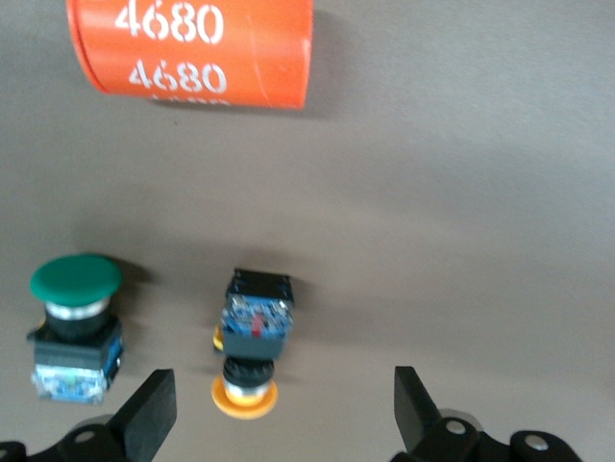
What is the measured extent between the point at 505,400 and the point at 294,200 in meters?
0.220

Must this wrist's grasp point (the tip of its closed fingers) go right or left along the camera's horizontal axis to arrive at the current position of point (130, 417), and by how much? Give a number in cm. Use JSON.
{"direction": "left", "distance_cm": 4.6}

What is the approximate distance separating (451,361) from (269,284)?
0.460ft

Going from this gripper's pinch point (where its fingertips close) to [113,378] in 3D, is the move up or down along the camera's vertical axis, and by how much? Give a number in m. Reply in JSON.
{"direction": "down", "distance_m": 0.021}

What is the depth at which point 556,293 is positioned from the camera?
0.237m

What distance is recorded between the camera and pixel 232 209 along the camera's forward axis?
7.74 inches

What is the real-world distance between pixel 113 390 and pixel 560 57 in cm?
31.6

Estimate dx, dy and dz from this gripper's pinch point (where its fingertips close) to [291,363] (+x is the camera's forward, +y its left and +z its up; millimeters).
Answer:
(77, 2, -21)

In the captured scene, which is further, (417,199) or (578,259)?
(578,259)

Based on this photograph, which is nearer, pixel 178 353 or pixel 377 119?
pixel 377 119

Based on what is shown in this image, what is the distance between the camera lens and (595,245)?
0.737 feet

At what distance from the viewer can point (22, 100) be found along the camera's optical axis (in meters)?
0.167

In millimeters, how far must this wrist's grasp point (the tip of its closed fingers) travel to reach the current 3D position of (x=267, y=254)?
70

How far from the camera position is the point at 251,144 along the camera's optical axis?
0.605ft

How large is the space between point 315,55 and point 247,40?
0.163ft

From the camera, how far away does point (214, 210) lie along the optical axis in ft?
0.643

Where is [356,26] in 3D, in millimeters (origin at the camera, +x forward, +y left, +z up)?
(167, -21, 94)

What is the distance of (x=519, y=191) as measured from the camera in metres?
0.206

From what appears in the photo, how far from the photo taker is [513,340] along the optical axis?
0.249 meters

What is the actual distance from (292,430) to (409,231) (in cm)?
16.7

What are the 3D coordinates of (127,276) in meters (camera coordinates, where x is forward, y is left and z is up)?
(0.208, 0.103, -0.023)

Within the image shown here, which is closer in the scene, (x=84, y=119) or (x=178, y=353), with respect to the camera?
(x=84, y=119)

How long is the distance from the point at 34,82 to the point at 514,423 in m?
0.371

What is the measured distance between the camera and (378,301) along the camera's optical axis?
228 mm

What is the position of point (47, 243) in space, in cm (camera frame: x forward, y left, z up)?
(19.6, 14.0, -0.5)
